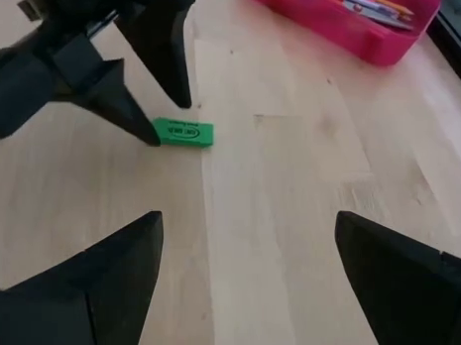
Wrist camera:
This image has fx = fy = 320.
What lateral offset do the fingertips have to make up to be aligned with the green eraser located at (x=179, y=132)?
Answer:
Left by 0.039 m.
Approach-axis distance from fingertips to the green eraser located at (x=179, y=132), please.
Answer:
0.140 m.
